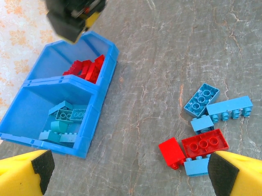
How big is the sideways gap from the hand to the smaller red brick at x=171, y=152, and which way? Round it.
Right by 7 centimeters.
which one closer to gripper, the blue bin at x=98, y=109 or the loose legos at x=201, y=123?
The loose legos.
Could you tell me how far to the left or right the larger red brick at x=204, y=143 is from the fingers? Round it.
Right by 12 centimeters.
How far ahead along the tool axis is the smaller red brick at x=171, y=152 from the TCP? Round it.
13 centimeters.
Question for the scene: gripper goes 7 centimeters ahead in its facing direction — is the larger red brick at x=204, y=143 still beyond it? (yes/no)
Yes.
